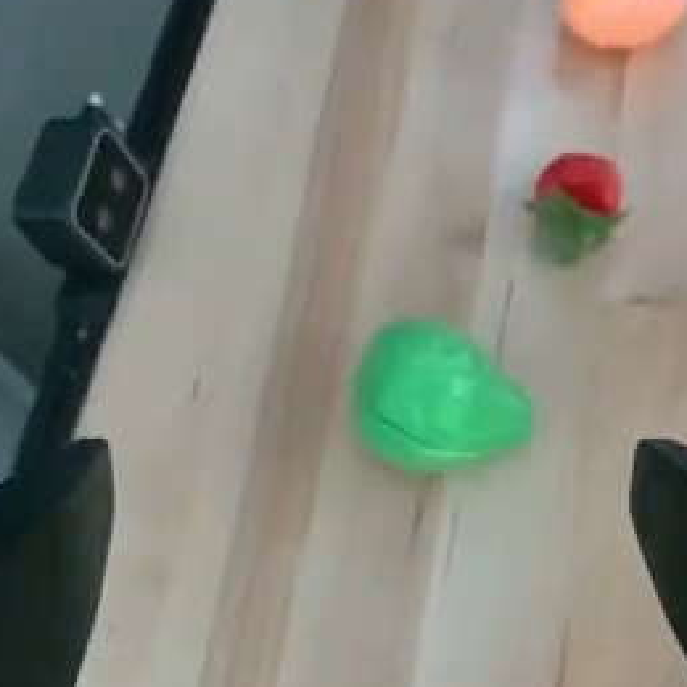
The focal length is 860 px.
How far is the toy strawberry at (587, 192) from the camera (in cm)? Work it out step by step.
Physical size ≈ 4.1 cm
Edges: (537, 243), (615, 165)
Size in the image = √((615 − 537)² + (243 − 165)²) = 110 px
Distance = focal length × physical size / size in the image = 860 × 4.1 / 110 = 32.1 cm
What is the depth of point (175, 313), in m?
0.346
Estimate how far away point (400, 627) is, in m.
0.287
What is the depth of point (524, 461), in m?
0.301
